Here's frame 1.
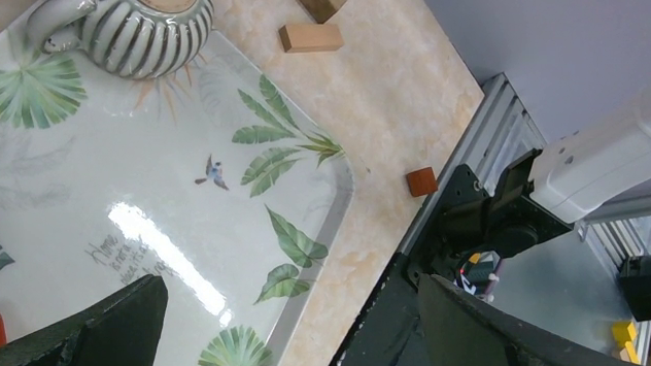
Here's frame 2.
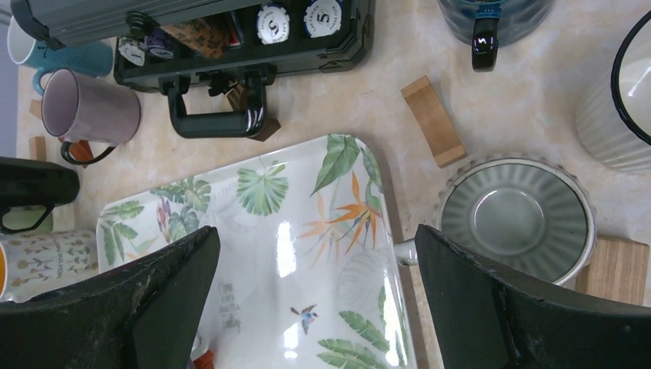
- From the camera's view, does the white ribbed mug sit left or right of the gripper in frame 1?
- left
